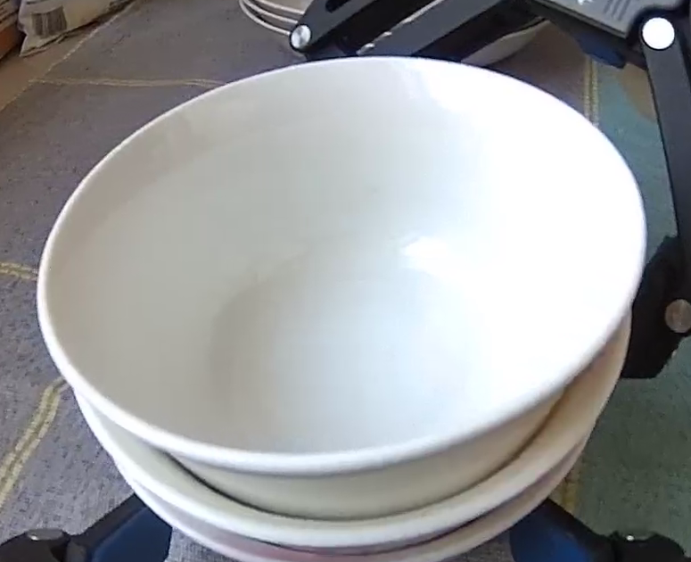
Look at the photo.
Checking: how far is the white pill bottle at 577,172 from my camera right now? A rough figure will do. This photo doesn't show any white pill bottle.
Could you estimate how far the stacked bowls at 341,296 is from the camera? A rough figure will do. Roughly 15 cm from the viewpoint.
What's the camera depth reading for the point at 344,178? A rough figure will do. It's 15 cm away.
